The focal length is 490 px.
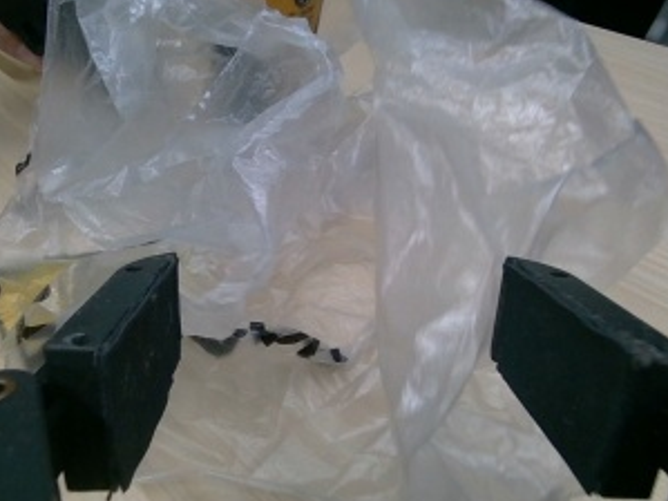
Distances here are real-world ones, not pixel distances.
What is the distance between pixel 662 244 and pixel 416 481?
20.4cm

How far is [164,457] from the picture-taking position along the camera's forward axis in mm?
178

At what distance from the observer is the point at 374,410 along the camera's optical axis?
0.197m

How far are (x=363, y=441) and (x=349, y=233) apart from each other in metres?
0.104

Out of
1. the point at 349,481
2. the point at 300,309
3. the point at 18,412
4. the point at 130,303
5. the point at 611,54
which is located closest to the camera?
the point at 18,412

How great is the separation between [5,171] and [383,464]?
27.4cm

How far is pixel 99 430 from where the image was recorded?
65mm

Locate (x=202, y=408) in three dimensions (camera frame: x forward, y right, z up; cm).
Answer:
(19.2, -5.3, -6.4)

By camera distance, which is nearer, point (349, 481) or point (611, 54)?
point (349, 481)

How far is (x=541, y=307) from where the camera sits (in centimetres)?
8.6

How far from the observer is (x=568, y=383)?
0.080 metres

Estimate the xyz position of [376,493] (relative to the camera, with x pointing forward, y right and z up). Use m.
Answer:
(0.176, 0.015, -0.087)

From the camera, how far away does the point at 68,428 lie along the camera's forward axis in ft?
0.212

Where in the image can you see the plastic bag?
(443, 182)

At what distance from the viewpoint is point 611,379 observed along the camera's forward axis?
0.071 meters

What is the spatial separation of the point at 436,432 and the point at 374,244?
0.323 ft

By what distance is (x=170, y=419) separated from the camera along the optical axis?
18.8cm

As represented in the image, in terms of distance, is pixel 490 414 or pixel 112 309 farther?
pixel 490 414
